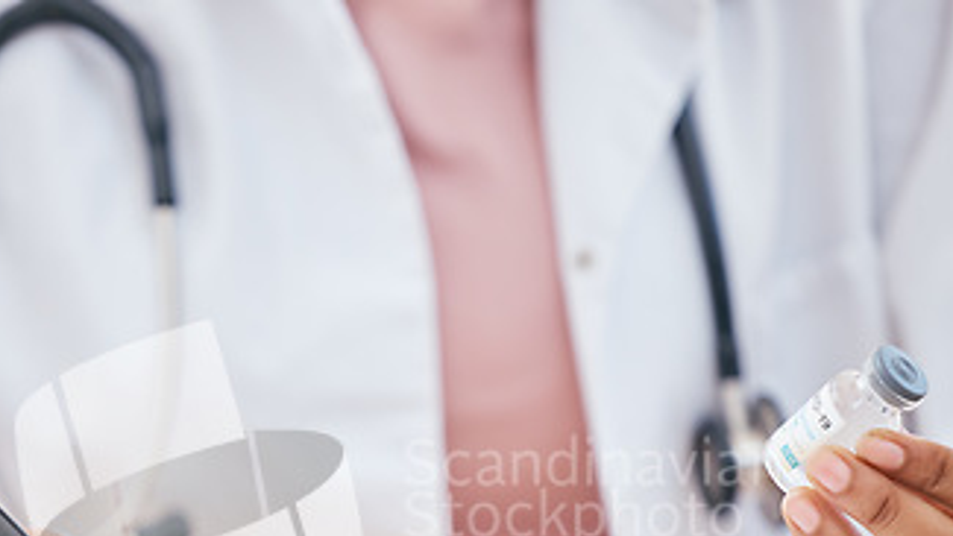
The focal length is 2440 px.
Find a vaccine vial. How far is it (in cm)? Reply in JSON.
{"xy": [845, 414], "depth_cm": 68.6}
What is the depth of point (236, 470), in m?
0.808
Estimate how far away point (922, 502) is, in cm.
70.2
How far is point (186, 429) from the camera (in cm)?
82.7
